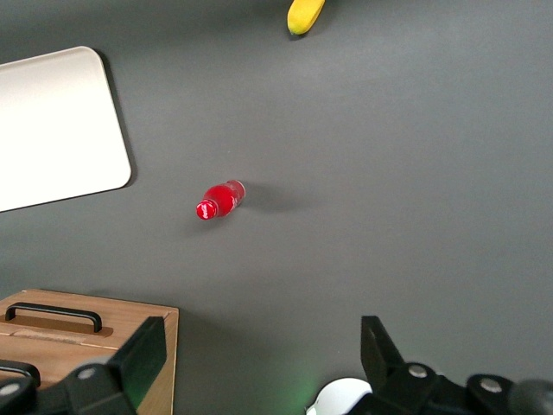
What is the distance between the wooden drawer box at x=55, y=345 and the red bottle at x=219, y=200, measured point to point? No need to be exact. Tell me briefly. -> Straight line: 0.35 m.
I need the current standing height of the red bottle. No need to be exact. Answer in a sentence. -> It stands 0.20 m high.
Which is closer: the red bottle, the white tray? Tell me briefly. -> Closer: the red bottle
